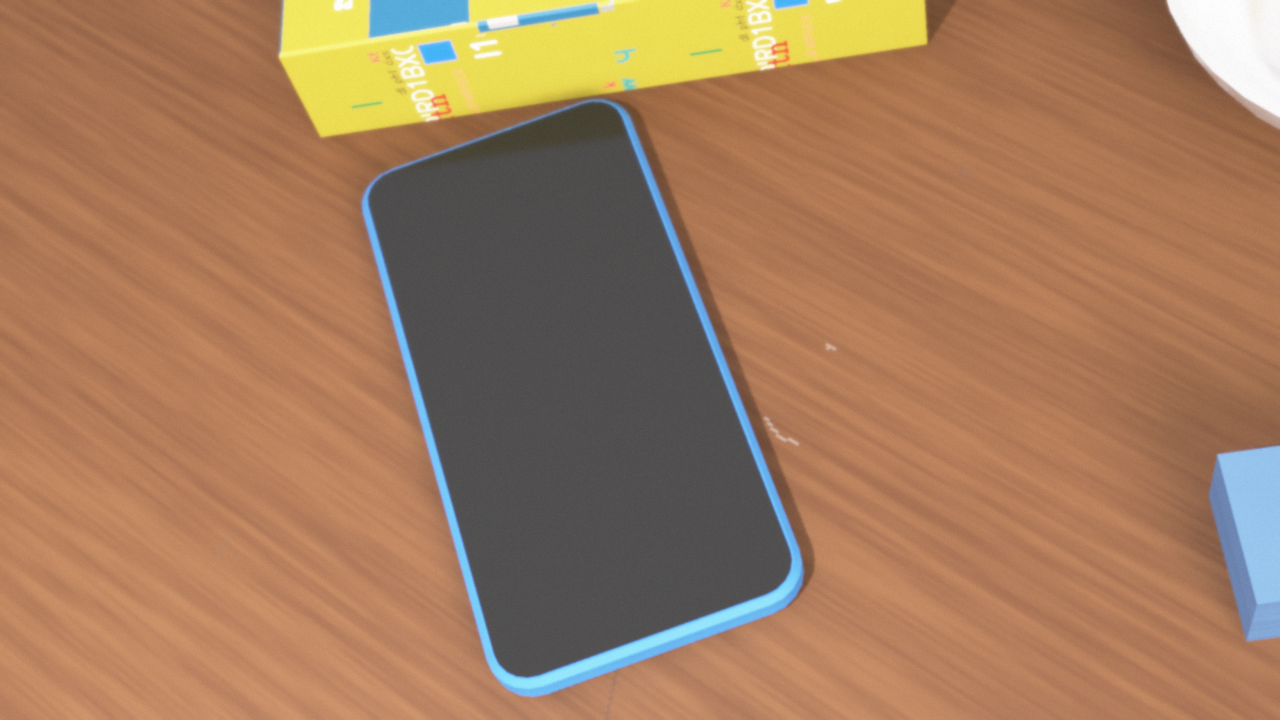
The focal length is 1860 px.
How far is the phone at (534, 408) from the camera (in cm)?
45.3
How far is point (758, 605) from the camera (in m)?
0.416
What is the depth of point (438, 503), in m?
0.451
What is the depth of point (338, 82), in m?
0.496
